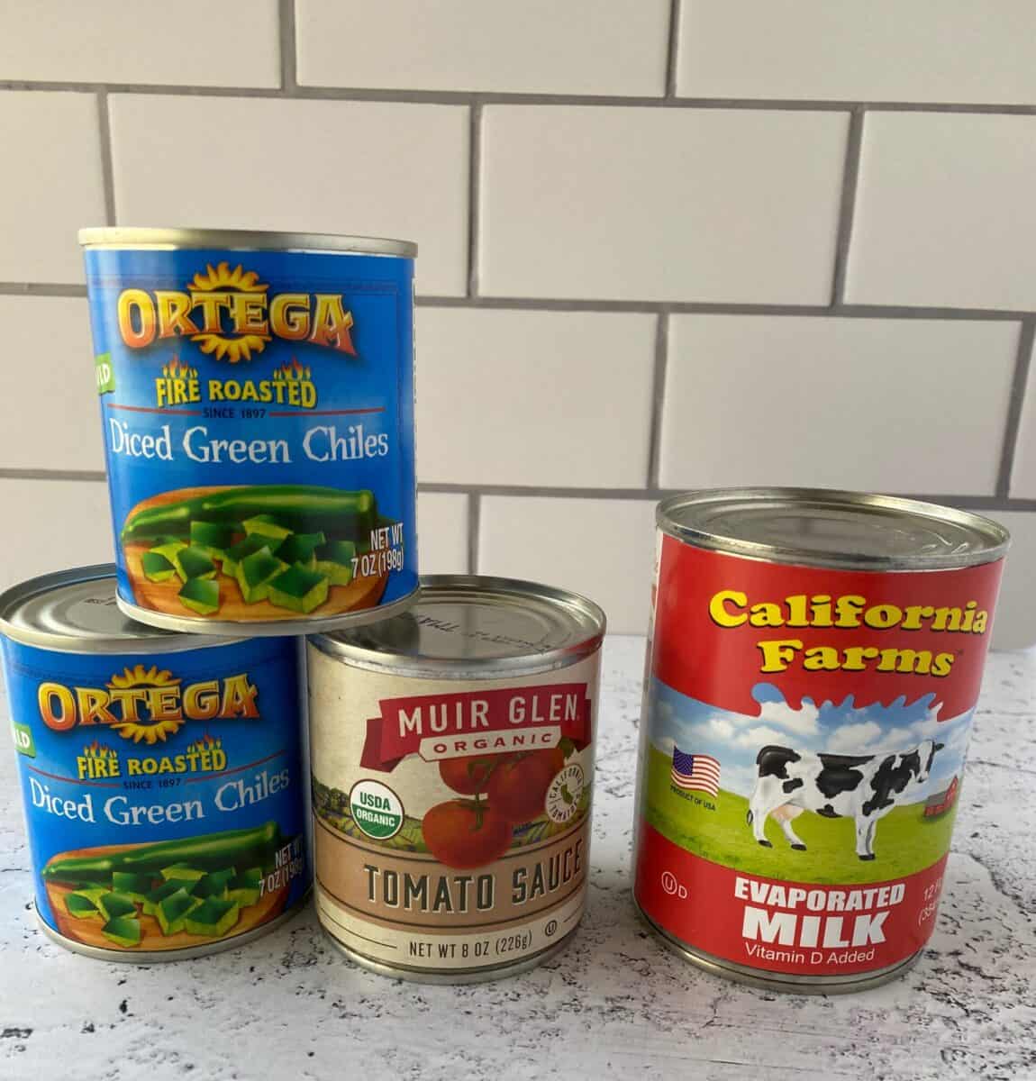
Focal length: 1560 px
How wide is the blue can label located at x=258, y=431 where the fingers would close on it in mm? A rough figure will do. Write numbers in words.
Seventy-eight millimetres.
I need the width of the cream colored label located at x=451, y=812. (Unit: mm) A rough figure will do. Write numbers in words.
Sixty-two millimetres.
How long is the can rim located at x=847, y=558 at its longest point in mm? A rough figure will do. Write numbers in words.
Seventy-seven millimetres.
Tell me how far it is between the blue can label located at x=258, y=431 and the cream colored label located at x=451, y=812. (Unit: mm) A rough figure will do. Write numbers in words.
Ninety-one millimetres.
